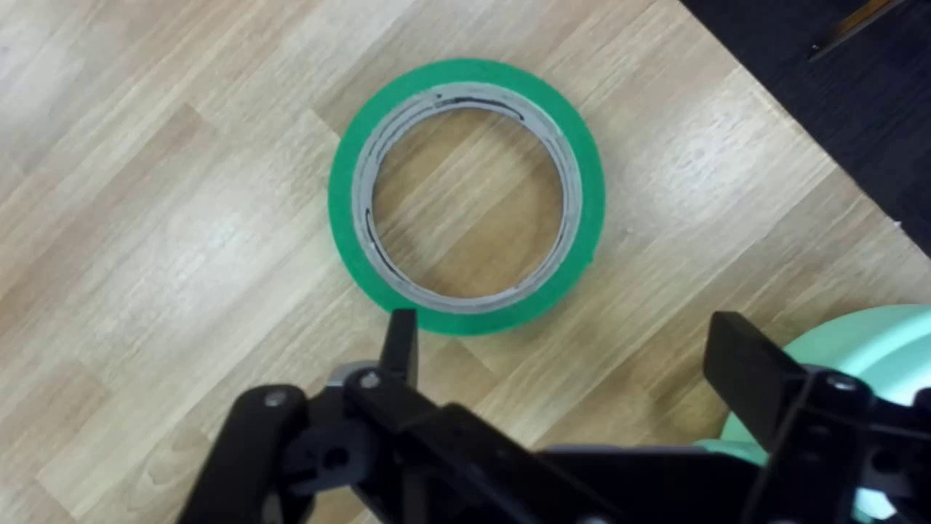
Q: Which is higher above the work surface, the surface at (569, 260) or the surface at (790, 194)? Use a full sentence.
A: Of the surface at (569, 260) and the surface at (790, 194), the surface at (569, 260) is higher.
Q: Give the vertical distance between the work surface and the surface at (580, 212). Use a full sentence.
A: Measured up from the work surface, the surface at (580, 212) is at 1.0 inches.
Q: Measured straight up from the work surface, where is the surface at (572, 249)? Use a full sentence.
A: Measured up from the work surface, the surface at (572, 249) is at 1.0 inches.
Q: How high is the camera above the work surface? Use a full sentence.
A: The camera is 8.6 inches above the work surface.
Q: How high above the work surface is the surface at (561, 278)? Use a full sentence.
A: The surface at (561, 278) is 1.0 inches above the work surface.
